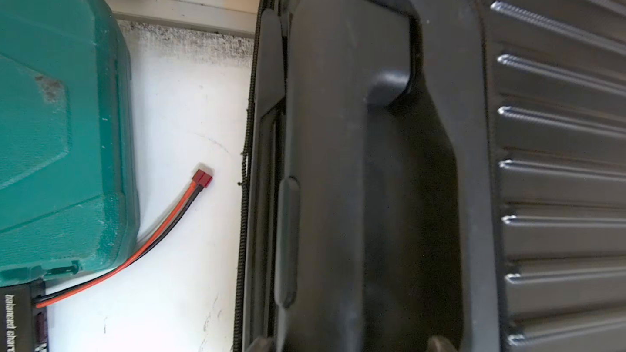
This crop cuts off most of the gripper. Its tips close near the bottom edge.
For the fingertips to meet the teal tool case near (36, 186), what sideways, vertical and forward/back shift is required in centimeters?
left by 19.8 cm / up by 0.5 cm / forward by 10.0 cm
